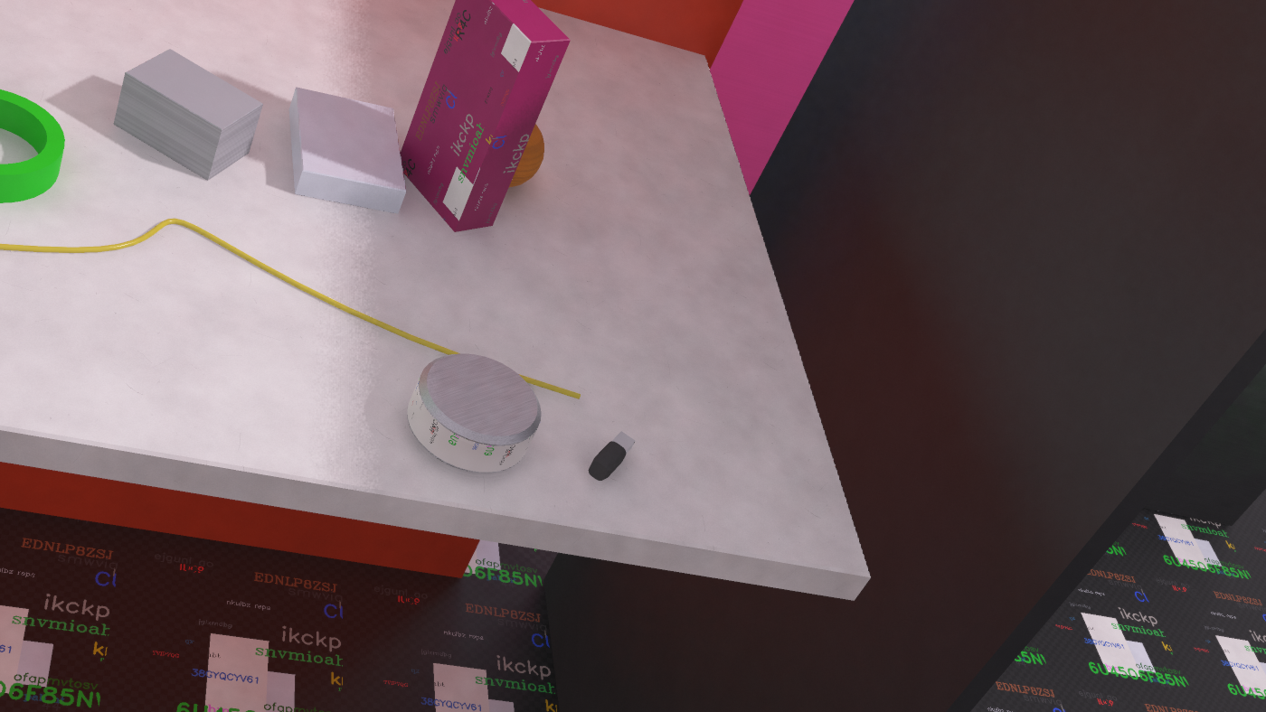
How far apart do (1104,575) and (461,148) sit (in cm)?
183.4

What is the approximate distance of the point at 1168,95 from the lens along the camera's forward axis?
1123 millimetres

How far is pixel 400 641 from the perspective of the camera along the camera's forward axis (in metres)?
2.005

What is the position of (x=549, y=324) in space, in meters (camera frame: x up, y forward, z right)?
(0.023, 1.189, -0.063)

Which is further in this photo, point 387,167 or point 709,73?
point 709,73

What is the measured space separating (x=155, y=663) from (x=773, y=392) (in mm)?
959

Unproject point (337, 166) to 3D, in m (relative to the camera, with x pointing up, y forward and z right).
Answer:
(0.143, 1.194, -0.223)

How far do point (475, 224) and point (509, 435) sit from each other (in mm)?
266

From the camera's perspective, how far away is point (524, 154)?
1.264 m

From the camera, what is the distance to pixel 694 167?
1448mm

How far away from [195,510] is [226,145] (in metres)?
0.921

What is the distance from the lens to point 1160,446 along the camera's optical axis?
105.7 cm

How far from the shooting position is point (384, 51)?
4.561 ft

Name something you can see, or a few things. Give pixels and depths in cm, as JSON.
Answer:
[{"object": "plug", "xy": [610, 456], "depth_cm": 107.8}, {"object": "box", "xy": [480, 107], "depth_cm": 117.8}]

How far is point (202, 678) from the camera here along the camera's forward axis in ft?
6.077

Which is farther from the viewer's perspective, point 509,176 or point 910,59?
point 910,59

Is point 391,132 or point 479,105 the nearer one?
point 479,105

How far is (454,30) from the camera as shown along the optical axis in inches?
46.58
